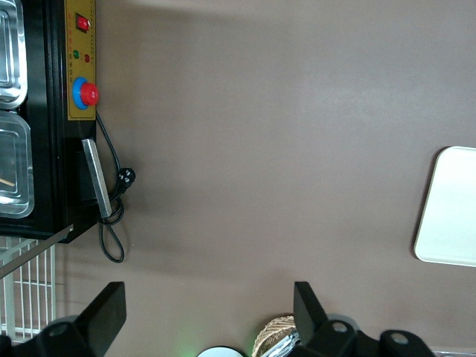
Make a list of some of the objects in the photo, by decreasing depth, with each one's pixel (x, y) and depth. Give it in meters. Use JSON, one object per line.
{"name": "white wire rack", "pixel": [27, 294], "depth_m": 0.681}
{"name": "wicker basket", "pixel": [274, 331], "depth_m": 0.650}
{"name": "white tray", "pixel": [446, 233], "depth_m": 0.624}
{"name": "clear plastic container", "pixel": [16, 178], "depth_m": 0.463}
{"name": "black electric oven", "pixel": [49, 95], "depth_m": 0.446}

